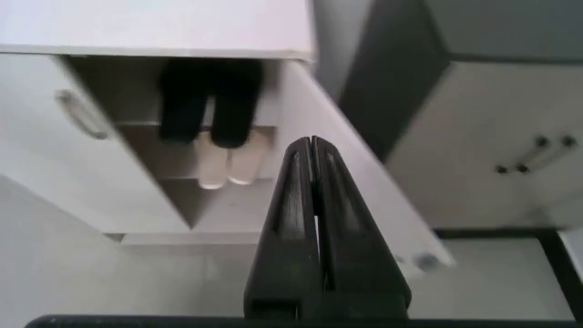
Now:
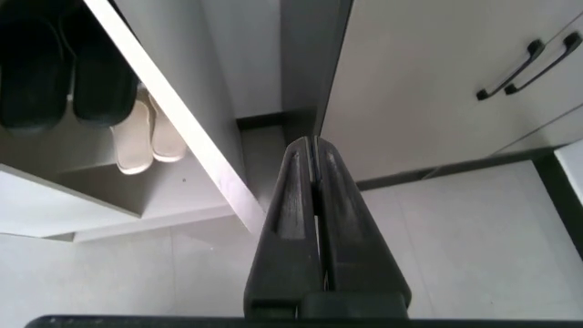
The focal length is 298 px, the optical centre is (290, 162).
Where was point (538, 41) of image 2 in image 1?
[544, 139]
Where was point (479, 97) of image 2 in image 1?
[499, 172]
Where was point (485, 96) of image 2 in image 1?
[504, 172]
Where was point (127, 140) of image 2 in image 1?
[211, 161]
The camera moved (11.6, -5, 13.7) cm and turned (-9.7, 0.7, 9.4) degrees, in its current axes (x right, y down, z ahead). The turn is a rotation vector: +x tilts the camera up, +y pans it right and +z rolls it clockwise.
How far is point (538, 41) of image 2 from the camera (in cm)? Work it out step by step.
Same point in image 1: (544, 139)
Lens distortion: small
Without the rotation = (544, 139) rotated by (9.7, -0.7, -9.4) degrees = (536, 45)
Shift in y = 45 − 41 = 4 px, too small to triangulate
Estimated depth ≈ 36.4 cm
